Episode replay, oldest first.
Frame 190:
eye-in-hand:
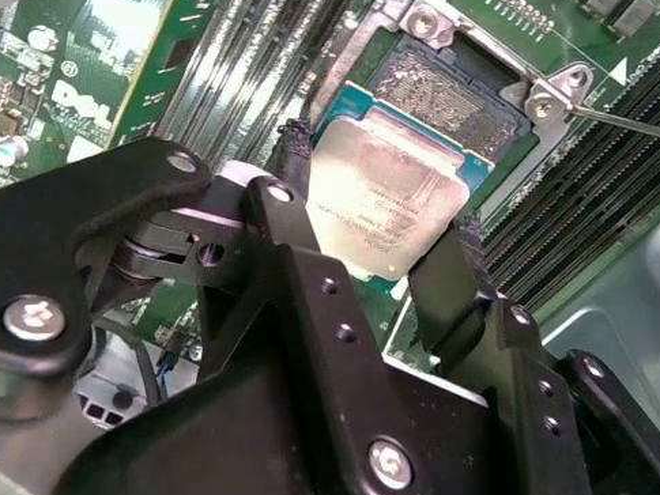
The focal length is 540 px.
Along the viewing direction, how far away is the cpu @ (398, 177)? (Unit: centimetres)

That's 13.9 cm.

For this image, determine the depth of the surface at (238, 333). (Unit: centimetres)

9.4 cm or so.

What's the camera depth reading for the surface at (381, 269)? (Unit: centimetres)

15.8 cm from the camera.

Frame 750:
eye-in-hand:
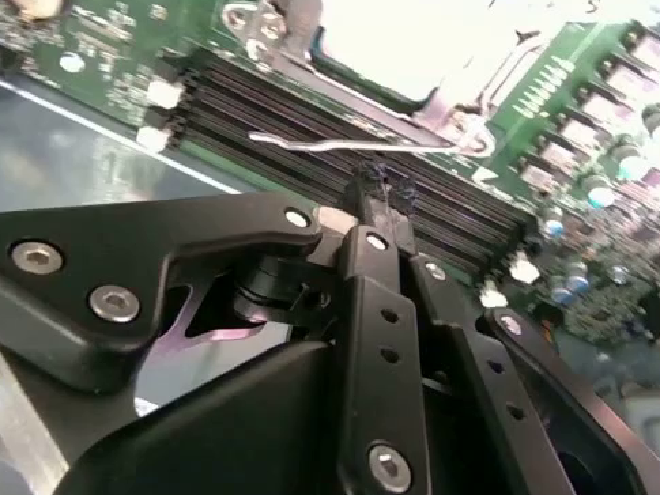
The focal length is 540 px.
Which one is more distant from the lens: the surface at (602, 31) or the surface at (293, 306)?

The surface at (602, 31).

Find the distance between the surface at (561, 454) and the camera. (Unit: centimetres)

Approximately 9.9 cm.

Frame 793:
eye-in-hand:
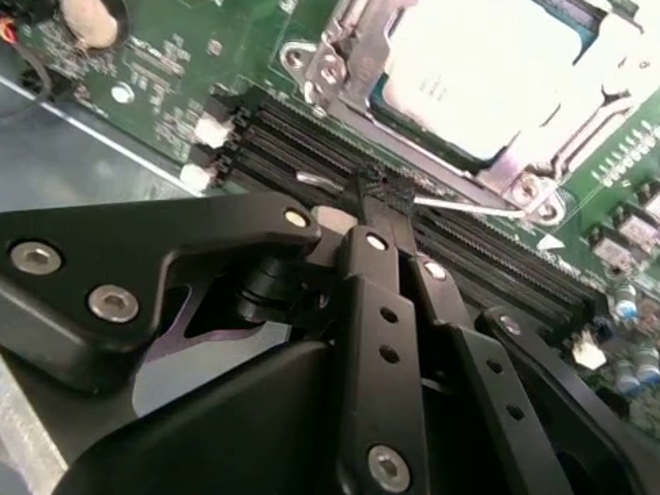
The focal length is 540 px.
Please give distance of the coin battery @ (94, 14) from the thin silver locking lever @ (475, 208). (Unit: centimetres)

About 13.9 cm.

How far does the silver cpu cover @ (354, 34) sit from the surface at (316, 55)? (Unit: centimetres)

Somewhere around 1.4 cm.

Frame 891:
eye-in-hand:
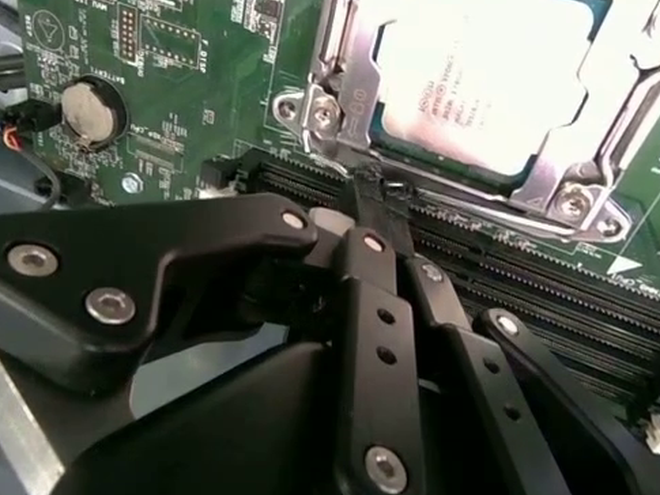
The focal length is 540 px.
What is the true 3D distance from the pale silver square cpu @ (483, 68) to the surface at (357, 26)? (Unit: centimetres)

Best guess: 3.2 cm.

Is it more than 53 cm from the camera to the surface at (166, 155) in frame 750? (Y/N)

N

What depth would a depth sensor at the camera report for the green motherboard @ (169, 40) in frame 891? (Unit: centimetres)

Its depth is about 15.8 cm.

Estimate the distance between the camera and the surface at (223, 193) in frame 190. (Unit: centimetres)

Approximately 11.1 cm.

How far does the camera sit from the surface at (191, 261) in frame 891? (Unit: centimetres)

Depth: 8.9 cm.

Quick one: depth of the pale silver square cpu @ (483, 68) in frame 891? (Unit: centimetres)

The pale silver square cpu @ (483, 68) in frame 891 sits about 12.5 cm away.

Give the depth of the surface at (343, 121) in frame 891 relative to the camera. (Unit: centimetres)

14.6 cm, roughly.

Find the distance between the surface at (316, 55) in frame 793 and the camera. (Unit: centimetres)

16.0 cm or so.

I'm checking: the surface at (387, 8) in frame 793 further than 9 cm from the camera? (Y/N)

Y

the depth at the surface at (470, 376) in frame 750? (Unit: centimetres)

The camera is 8.8 cm from the surface at (470, 376) in frame 750.

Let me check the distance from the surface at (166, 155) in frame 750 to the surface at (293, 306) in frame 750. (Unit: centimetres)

Best guess: 12.8 cm.

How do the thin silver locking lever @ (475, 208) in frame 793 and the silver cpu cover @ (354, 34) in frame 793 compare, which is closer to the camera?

The silver cpu cover, it seems.

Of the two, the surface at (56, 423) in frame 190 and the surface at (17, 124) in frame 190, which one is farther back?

The surface at (17, 124) in frame 190 is deeper.

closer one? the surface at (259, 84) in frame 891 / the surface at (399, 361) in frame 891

Pretty sure it's the surface at (399, 361) in frame 891.

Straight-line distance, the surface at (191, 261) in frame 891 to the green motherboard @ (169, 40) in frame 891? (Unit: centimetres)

Close to 9.7 cm.

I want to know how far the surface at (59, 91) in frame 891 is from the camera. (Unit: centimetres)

It's about 18.2 cm away.

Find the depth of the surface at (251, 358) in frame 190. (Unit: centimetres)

7.8 cm or so.

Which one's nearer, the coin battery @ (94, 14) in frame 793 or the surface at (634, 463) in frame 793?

The surface at (634, 463) in frame 793.

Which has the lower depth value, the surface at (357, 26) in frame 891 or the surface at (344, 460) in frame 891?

The surface at (344, 460) in frame 891 is nearer the lens.

